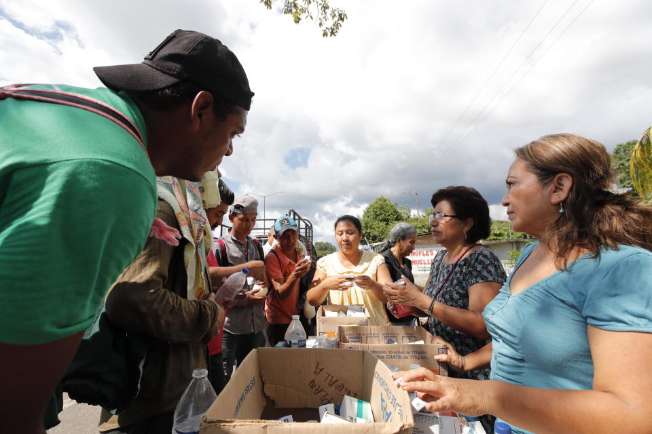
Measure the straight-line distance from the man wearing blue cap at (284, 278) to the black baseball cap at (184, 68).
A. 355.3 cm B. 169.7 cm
B
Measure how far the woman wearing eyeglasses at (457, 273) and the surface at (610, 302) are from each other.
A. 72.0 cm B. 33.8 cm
A
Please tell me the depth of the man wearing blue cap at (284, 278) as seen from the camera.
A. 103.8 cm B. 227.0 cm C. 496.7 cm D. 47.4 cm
B
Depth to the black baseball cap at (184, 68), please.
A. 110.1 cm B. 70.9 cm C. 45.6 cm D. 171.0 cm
B
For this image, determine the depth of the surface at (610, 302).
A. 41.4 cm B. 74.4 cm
B
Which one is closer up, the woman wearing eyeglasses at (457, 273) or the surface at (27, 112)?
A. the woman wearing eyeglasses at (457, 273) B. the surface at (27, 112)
B
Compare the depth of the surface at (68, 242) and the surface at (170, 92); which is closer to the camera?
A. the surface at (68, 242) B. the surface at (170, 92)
A
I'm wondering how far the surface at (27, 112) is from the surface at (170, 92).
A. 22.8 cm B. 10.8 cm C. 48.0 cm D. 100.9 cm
A
